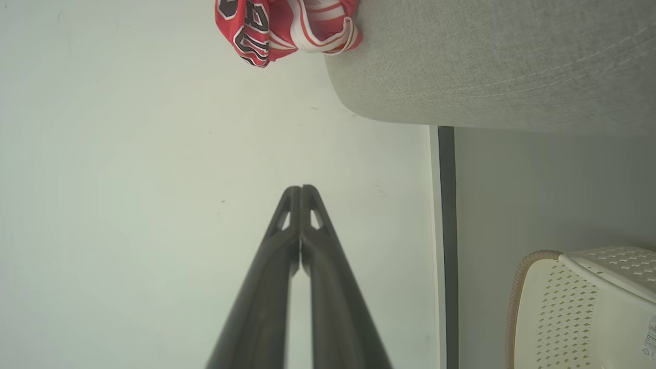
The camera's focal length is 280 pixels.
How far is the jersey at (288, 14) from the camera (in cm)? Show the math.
Physical size ~ 13.7 cm
Edges: (215, 14), (352, 14)
Apparent size = 352 - 215 = 137 px
Depth = focal length * physical size / apparent size = 280 * 13.7 / 137 = 28.0 cm
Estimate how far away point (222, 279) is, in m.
0.709
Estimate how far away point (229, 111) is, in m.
0.634
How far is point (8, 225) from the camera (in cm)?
60.9
